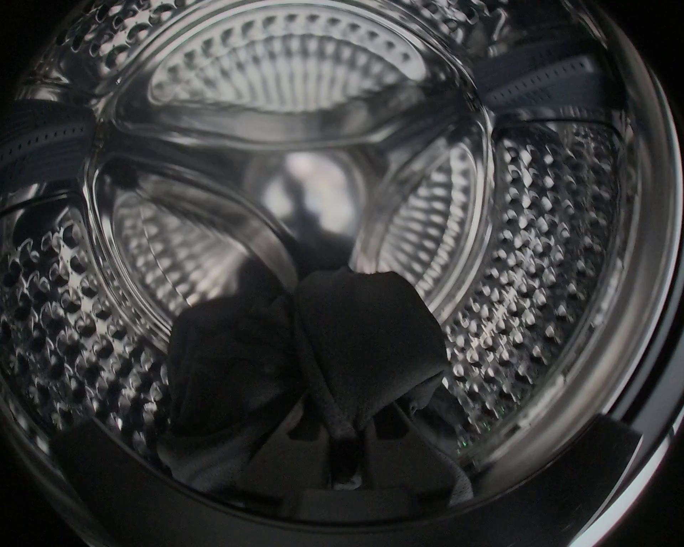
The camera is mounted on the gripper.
> What's the camera's distance to the surface at <293, 142>? Answer in a sentence.
The z-distance from the camera to the surface at <293, 142> is 12.3 centimeters.
> need distance the surface at <505, 299> to the surface at <364, 109>
Answer in a sentence.
From the surface at <505, 299> to the surface at <364, 109> it is 27.8 centimeters.
> How far back from the lens is the surface at <226, 118>? Answer in a sentence.
Seen from the camera, the surface at <226, 118> lies at a depth of 10.0 centimeters.
> Checking: how far is the surface at <470, 312> from my camera right now? Answer in a sentence.
The distance between the lens and the surface at <470, 312> is 24.0 centimeters.
> Find which of the surface at <460, 168> and the surface at <364, 109> lies farther from the camera. Answer in a sentence.
As for the surface at <460, 168> and the surface at <364, 109>, the farther away is the surface at <460, 168>.
> What depth would a depth sensor at the camera report for the surface at <479, 258>? Answer in a sentence.
From where the picture was taken, the surface at <479, 258> is about 24.5 centimeters away.
